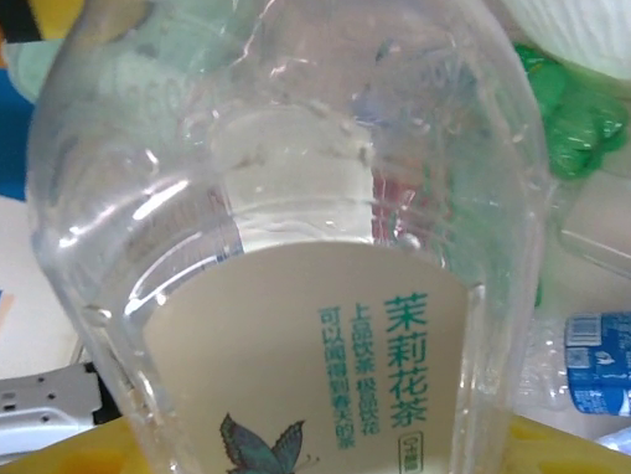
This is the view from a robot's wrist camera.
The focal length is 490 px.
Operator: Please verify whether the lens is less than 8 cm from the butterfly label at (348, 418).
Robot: Yes
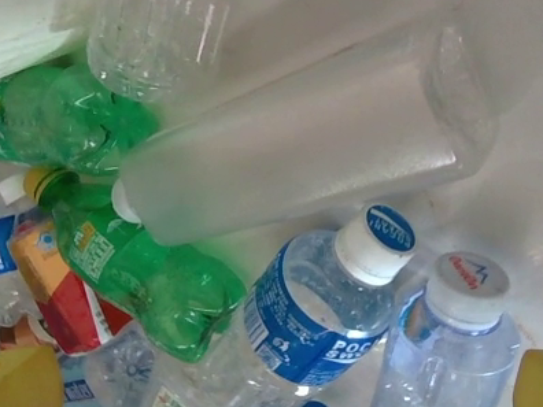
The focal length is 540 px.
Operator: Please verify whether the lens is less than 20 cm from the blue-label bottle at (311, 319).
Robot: No
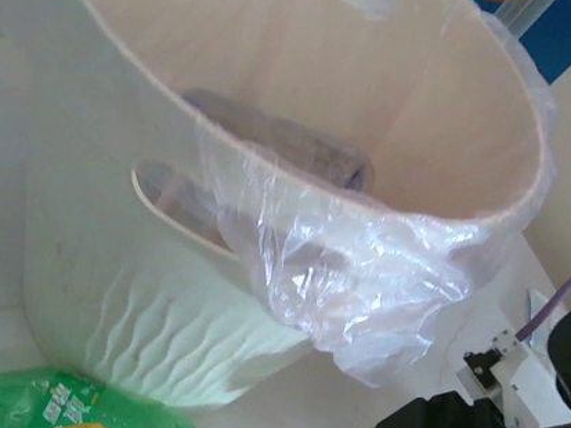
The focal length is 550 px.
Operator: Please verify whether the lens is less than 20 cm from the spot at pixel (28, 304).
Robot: No
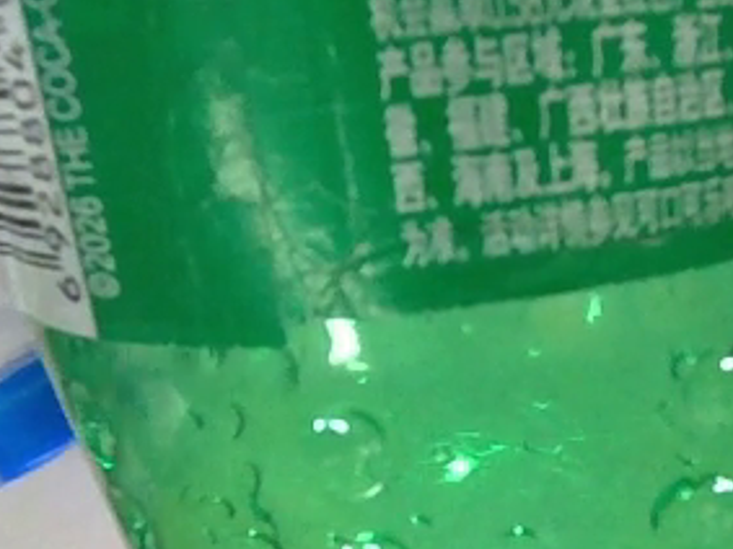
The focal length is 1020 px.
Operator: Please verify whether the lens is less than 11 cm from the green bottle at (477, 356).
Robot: Yes
